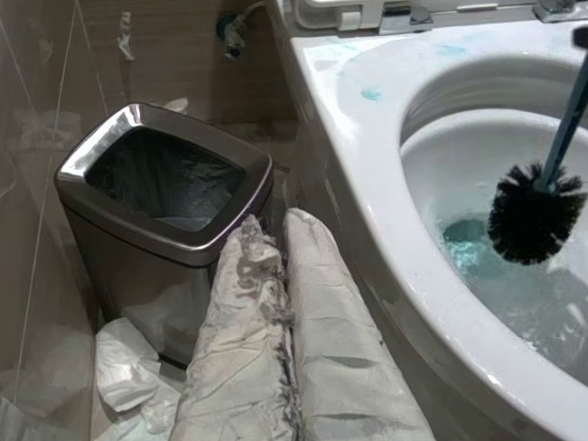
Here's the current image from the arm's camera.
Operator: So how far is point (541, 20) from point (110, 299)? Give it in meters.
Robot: 0.600 meters
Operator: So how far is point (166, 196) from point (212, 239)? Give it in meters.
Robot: 0.200 meters
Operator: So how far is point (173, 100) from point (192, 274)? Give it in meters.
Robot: 0.588 meters
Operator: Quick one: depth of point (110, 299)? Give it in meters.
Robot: 0.756 meters
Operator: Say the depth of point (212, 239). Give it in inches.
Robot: 23.8 inches
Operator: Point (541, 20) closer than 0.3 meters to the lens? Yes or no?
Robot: No
